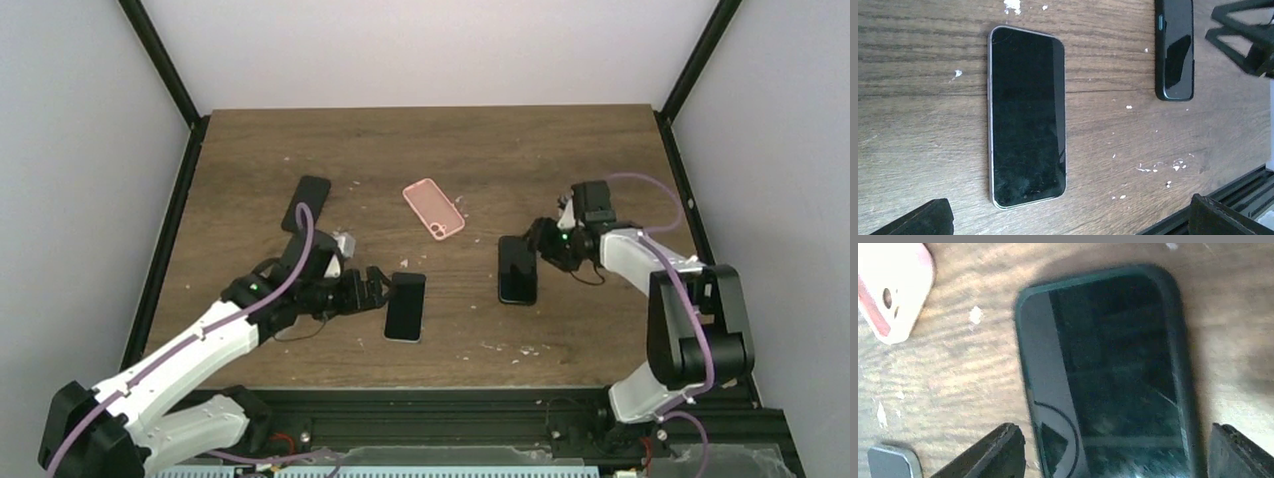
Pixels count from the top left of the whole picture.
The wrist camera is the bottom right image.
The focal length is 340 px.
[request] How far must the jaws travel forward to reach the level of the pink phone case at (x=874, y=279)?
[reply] 15.9 cm.
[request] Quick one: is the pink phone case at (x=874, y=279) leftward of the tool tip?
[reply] Yep.
